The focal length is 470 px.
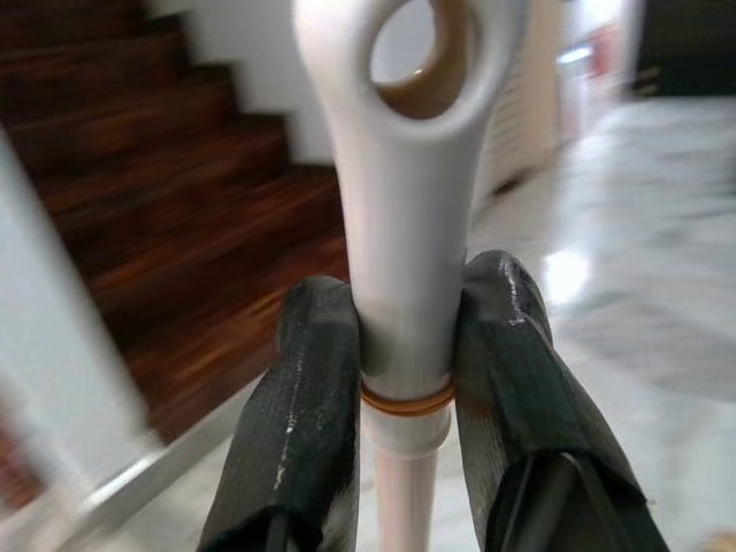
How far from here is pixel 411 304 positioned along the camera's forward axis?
0.258 ft

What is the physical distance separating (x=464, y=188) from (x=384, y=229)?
0.01 meters

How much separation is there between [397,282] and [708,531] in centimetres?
101.8

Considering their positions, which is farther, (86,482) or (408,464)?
(86,482)

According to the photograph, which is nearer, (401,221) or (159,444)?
(401,221)

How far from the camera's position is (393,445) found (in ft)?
0.35

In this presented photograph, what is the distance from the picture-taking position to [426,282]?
0.08m

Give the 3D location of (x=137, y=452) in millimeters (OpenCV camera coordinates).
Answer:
(-470, 360, 941)

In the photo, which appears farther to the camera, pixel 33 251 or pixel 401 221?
pixel 33 251

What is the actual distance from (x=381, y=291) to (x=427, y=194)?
0.063ft

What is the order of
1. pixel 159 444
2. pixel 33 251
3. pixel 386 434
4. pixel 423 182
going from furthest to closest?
pixel 159 444 > pixel 33 251 > pixel 386 434 > pixel 423 182

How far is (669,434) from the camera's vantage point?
3.113 feet

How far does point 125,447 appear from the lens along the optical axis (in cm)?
92.0

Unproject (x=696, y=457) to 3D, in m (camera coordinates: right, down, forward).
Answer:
(0.624, 0.353, 0.900)

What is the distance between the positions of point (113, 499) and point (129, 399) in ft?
0.67

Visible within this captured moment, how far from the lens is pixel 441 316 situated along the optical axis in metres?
0.08

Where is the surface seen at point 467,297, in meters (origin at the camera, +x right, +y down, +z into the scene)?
(0.019, 0.005, 0.091)

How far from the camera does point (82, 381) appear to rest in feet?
2.76

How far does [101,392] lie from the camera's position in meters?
0.86

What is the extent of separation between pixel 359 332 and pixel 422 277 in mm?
17

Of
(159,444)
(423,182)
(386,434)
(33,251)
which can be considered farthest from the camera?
(159,444)

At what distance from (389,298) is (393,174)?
22mm

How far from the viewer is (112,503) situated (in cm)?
91.1
